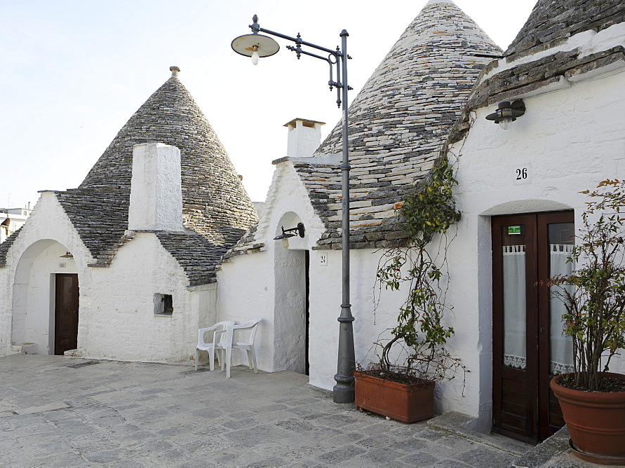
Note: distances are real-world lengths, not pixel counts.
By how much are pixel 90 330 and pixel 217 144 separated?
7169 mm

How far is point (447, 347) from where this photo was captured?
5.90 metres

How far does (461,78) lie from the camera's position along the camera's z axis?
10807mm

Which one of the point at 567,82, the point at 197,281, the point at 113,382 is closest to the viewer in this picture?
the point at 567,82

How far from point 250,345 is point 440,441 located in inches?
178

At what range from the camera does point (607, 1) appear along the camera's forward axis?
16.4 ft

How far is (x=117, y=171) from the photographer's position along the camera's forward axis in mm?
15525

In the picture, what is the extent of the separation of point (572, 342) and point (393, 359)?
2.23 m

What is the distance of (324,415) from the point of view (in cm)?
621

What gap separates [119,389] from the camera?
27.3 feet

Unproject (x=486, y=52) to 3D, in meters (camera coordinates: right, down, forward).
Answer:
(3.72, -3.89, 11.45)

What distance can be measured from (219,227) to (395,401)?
30.6ft

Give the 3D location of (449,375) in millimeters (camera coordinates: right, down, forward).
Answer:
(1506, 1556, 5868)

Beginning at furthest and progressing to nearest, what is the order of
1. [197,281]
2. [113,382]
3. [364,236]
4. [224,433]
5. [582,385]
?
1. [197,281]
2. [113,382]
3. [364,236]
4. [224,433]
5. [582,385]

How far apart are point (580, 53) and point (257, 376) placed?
6.46 meters

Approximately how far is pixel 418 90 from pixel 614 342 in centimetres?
798

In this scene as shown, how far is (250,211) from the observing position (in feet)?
53.4

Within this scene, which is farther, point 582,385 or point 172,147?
point 172,147

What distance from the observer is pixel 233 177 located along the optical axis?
16572mm

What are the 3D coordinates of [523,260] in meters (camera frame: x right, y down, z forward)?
(2.11, 0.27, 5.35)

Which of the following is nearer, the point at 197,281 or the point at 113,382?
the point at 113,382

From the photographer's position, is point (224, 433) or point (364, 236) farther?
point (364, 236)

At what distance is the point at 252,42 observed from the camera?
251 inches
